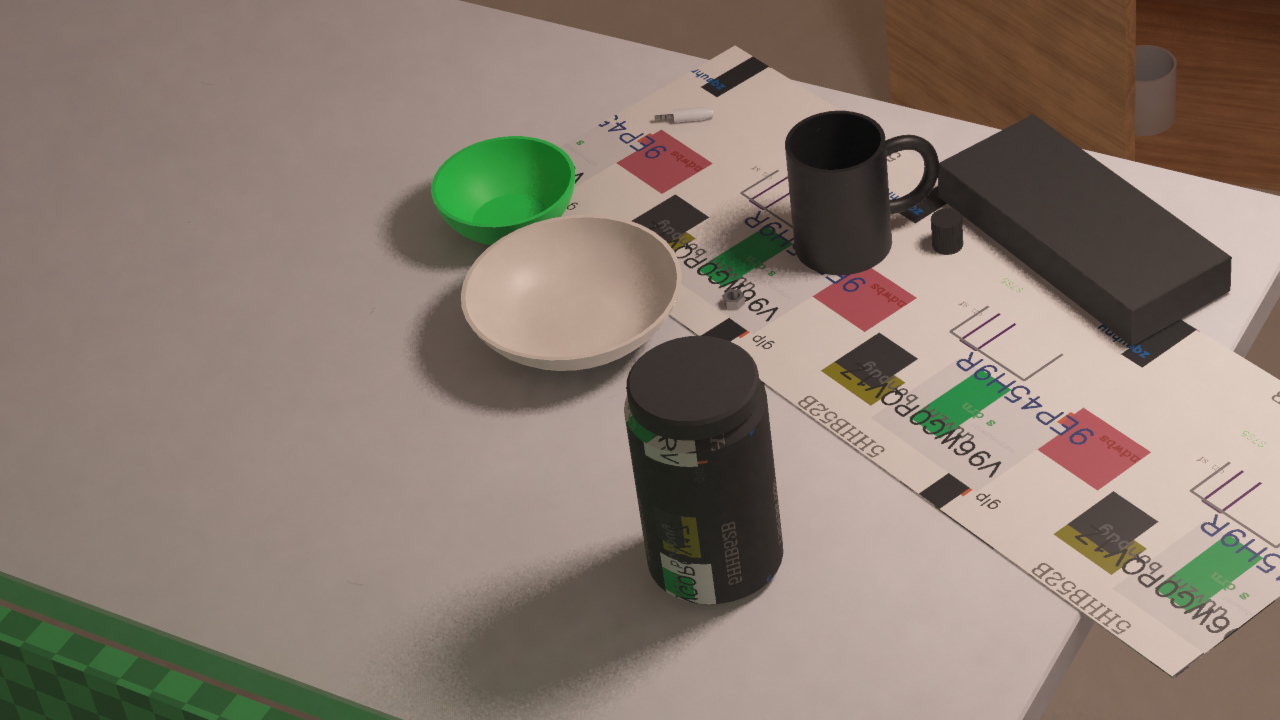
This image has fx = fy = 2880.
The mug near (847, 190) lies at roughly 1.9 m from the camera.
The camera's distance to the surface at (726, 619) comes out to 1.7 m.
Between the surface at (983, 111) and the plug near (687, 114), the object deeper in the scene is the surface at (983, 111).
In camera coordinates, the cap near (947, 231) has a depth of 1.9 m.
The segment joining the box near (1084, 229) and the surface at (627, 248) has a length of 0.3 m.
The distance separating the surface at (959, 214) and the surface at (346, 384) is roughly 0.4 m.
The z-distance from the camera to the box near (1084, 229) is 1.9 m.
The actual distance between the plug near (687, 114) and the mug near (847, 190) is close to 0.2 m.
